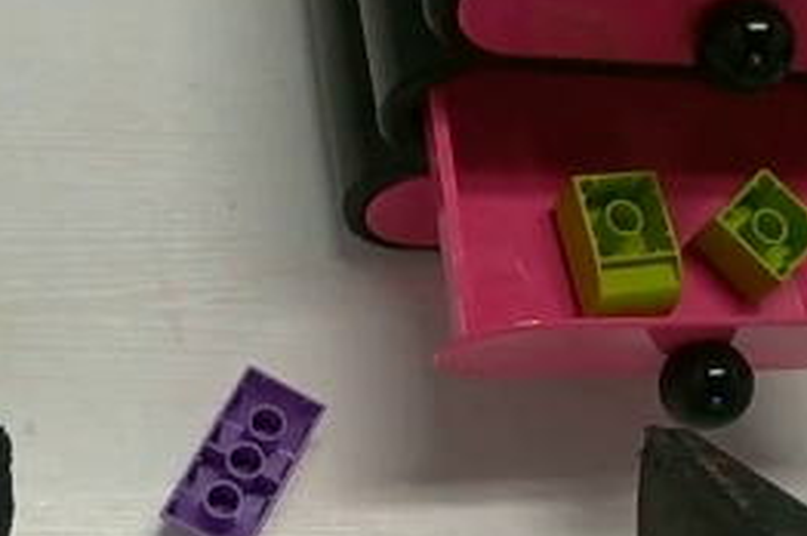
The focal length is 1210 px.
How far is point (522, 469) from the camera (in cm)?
45.8
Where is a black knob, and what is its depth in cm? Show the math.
Position in the image: (743, 35)
Opposite edges: (700, 43), (796, 43)
Size in pixels = 796 - 700 = 96 px
True size ≈ 2.9 cm
Distance from the camera = focal length * true size / size in pixels = 1210 * 2.9 / 96 = 36.6 cm
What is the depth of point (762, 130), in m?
0.45
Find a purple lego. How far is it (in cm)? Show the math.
Position in the image: (232, 488)
Opposite edges: (204, 440), (285, 485)
Size in pixels = sqrt((285 - 204)^2 + (485 - 440)^2) = 93 px
True size ≈ 3.1 cm
Distance from the camera = focal length * true size / size in pixels = 1210 * 3.1 / 93 = 40.3 cm
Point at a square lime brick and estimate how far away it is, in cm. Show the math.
Position in the image: (614, 226)
Opposite edges: (568, 258), (673, 232)
Size in pixels = sqrt((673 - 568)^2 + (258 - 232)^2) = 108 px
True size ≈ 3.7 cm
Distance from the camera = focal length * true size / size in pixels = 1210 * 3.7 / 108 = 41.5 cm
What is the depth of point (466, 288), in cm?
37.5
